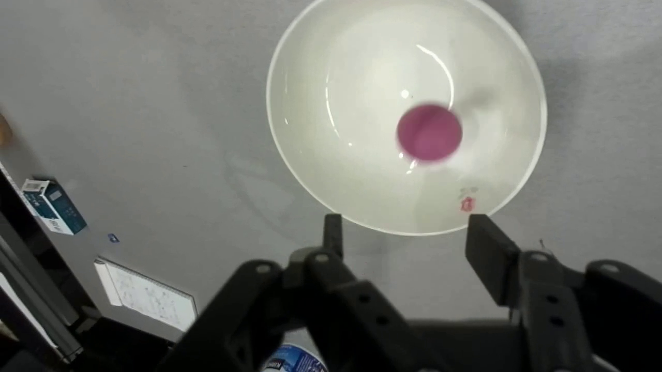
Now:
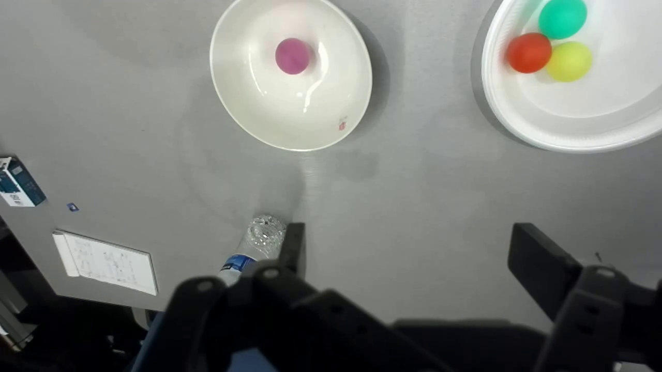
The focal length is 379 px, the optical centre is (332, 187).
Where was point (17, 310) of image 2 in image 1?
[68, 322]
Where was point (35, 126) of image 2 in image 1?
[71, 151]
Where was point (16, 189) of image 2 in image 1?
[54, 215]
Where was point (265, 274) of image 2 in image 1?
on the gripper
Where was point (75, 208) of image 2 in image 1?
[116, 240]
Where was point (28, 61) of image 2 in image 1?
[59, 78]
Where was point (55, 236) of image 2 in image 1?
[96, 265]
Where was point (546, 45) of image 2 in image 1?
out of view
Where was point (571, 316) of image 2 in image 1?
on the gripper
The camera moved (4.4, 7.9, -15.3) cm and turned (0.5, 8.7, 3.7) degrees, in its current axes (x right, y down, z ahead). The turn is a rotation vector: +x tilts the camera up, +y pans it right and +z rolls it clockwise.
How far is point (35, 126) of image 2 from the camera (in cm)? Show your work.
In image 1: (71, 151)
Lens distortion: small
Without the rotation = (71, 151) rotated by (-0.5, -8.7, -3.7) degrees = (-26, 171)
Shift in x = -26 − 35 = -61 px
Pixels from centre = -26 − 332 = -358 px
Depth = (focal length × move right − pixels from centre × move ahead) / shift = (379 × 4.4 − (-358) × (-15.3)) / (-61) = (1667.6 − 5477.4) / (-61) = -3809.8 / (-61) = 62.5 cm
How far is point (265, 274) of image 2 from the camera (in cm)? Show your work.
In image 1: it moves with the camera, so can't triangulate
Estimated depth ≈ 11.5 cm
